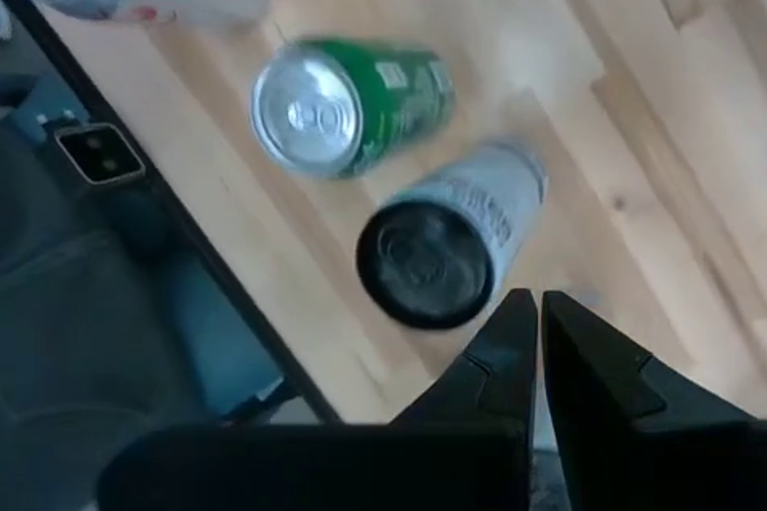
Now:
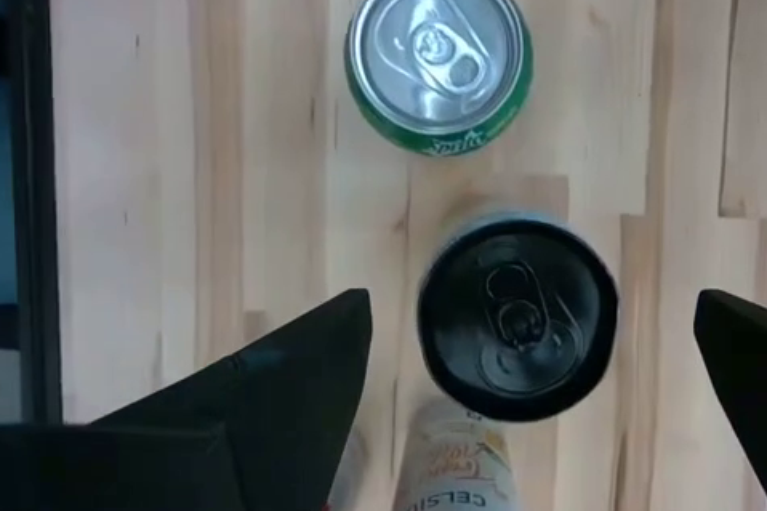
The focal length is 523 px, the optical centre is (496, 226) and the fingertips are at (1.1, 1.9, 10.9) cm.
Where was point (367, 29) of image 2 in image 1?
[266, 127]
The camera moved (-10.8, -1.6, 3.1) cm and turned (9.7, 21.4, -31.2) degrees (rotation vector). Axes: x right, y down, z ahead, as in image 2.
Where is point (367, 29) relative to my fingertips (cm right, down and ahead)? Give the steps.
In image 1: (266, 127)
Lens distortion: small
Corrected for the turn = (266, 127) rotated by (-9.7, -21.4, 31.2) degrees = (90, 16)
Parallax in x = 90 − 367 = -277 px
Pixels from centre = 90 − 496 = -406 px
Depth = (focal length × move right − pixels from centre × move ahead) / parallax = (523 × (-10.8) − (-406) × 3.1) / (-277) = (-5648.4 − (-1258.6)) / (-277) = -4389.8 / (-277) = 15.8 cm
Right of the camera = (x − centre x) × depth / focal length = (367 − 496) × 15.8 / 523 = -3.9 cm
Down from the camera = (y − centre y) × depth / focal length = (29 − 226) × 15.8 / 523 = -6.0 cm
Offset = (right, down, depth) − fingertips = (-3.9, -6.0, 15.8) − (1.1, 1.9, 10.9) = (-5.0, -7.9, 4.9) cm
Is that point where the fingertips would close? no
